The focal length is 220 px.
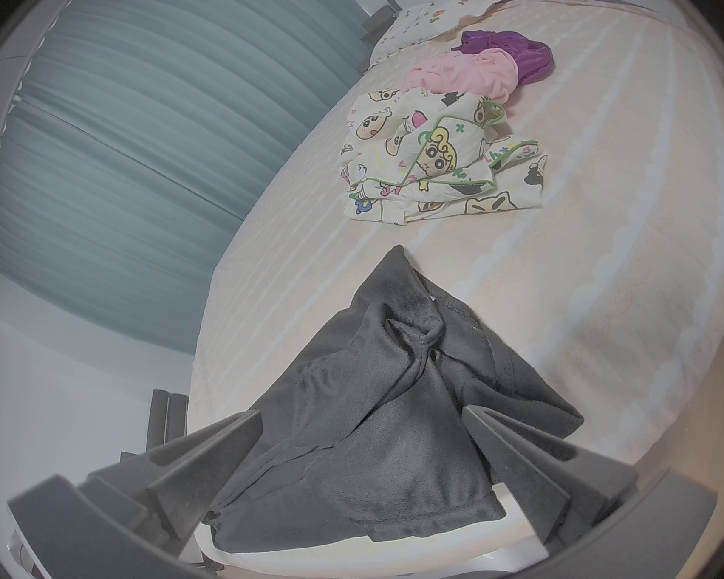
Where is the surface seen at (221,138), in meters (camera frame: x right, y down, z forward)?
(-0.887, -0.981, 1.103)

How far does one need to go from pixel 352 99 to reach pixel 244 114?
0.808 metres

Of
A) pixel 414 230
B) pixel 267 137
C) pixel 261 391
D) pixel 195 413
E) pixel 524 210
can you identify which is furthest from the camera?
pixel 267 137

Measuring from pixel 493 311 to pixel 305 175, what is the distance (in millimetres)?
684

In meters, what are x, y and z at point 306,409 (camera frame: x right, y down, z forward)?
(-0.056, 0.122, 0.202)

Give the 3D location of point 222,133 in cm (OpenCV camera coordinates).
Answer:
(-87.8, -101.0, 108.4)

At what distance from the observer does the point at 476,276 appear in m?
0.169

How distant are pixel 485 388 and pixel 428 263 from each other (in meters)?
0.125

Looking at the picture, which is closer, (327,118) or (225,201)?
(327,118)

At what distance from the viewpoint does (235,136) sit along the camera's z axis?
1132 millimetres

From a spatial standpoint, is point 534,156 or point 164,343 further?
point 164,343

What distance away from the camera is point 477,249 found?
0.583ft

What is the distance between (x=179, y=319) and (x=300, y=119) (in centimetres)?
202.8

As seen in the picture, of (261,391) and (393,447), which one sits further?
(261,391)

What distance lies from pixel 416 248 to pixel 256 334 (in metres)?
0.342

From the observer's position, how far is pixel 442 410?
0.120 meters

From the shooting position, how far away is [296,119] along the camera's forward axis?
4.007 ft

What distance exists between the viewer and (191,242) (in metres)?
1.420

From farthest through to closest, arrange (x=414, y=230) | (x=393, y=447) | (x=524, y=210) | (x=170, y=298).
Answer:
(x=170, y=298) → (x=414, y=230) → (x=524, y=210) → (x=393, y=447)

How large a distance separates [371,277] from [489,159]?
0.544 feet

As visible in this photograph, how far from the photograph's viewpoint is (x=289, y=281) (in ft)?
1.276

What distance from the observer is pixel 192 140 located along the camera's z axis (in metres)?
1.025

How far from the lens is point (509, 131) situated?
0.197 m
